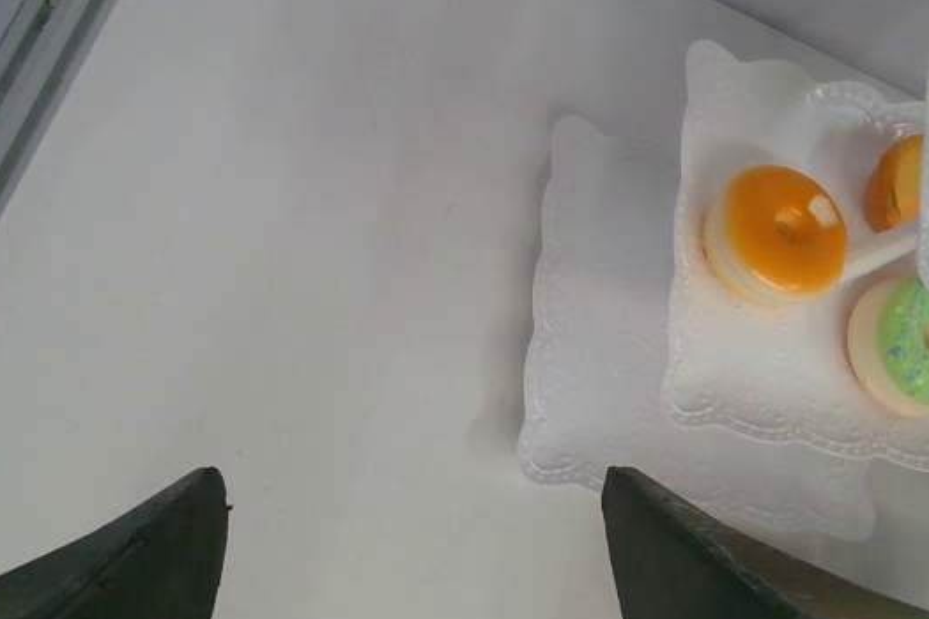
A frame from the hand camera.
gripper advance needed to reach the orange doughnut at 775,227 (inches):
7.7
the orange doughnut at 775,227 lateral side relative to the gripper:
right
